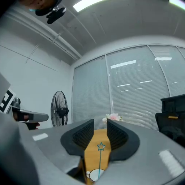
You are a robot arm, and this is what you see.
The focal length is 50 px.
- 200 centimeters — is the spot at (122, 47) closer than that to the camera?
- Yep.
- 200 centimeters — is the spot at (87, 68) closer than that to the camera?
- Yep.
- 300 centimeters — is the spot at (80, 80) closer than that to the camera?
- Yep.
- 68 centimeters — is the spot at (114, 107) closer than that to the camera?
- Nope.
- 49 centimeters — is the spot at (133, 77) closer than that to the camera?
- Nope.
